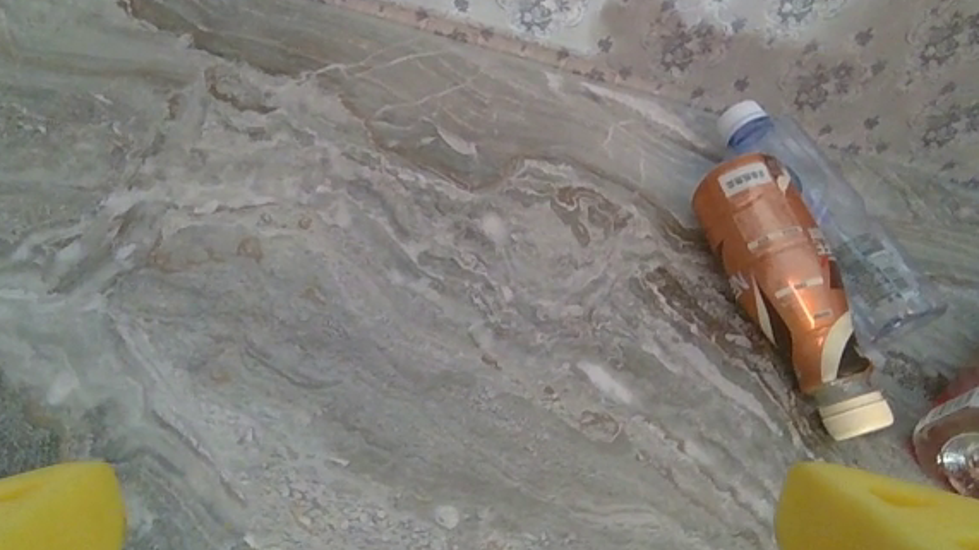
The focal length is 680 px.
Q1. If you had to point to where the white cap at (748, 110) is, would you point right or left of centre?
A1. Right

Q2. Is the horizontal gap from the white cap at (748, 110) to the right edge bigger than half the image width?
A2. No

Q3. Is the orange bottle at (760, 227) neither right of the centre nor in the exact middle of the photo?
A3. No

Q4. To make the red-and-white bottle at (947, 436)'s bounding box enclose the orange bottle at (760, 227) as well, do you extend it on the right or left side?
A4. Left

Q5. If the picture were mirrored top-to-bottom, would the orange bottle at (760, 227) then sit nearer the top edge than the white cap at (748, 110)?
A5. Yes

